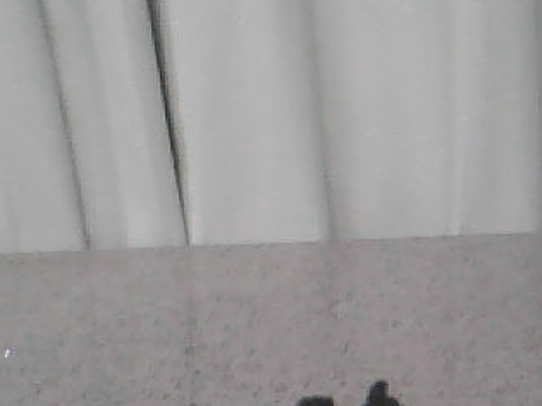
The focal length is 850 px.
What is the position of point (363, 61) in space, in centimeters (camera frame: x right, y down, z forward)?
(6.7, -10.2, 60.8)

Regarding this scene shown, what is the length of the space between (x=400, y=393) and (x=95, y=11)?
33.9cm

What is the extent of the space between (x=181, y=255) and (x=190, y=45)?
145mm

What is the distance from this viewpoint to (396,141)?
61.7 cm

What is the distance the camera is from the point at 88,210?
24.89 inches

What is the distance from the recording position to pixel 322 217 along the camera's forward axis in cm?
62.3

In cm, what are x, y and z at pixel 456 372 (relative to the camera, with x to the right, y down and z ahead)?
(9.2, 8.4, 41.2)

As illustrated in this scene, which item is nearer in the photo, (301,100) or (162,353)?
(162,353)

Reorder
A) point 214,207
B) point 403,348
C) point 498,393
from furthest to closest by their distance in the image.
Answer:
1. point 214,207
2. point 403,348
3. point 498,393

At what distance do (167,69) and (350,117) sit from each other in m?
0.134

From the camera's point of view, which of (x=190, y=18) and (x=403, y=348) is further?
(x=190, y=18)

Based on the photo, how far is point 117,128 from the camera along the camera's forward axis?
1.988ft

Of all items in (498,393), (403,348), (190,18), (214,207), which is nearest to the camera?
(498,393)

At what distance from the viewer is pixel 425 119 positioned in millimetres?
601

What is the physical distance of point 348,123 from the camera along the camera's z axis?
623mm

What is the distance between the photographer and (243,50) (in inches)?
23.00

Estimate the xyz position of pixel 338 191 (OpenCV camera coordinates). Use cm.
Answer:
(5.1, -0.8, 63.7)

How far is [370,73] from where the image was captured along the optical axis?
1.998 ft

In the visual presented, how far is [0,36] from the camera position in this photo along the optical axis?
0.592 m

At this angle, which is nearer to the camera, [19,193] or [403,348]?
[403,348]

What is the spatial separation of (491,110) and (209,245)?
8.80 inches

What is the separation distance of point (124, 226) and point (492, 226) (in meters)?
0.269

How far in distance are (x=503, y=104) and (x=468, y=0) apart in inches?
3.01
